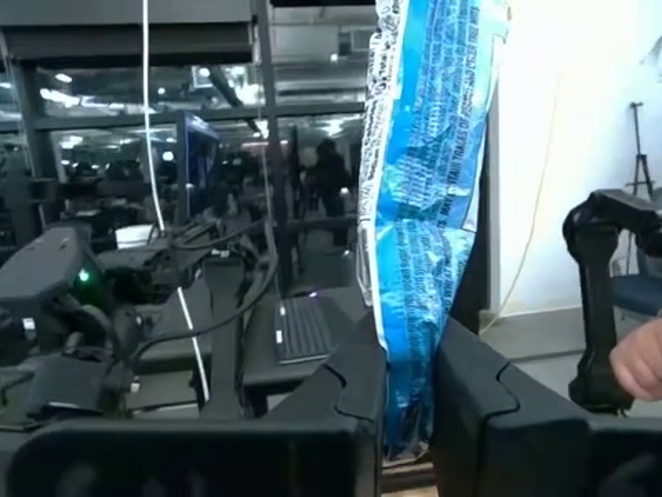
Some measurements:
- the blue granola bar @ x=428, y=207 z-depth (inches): 3.5
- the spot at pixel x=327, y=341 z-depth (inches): 43.3
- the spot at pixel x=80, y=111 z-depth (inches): 117.2
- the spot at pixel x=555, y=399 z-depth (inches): 2.4
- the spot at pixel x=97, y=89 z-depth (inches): 116.3
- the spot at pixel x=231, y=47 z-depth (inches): 107.3
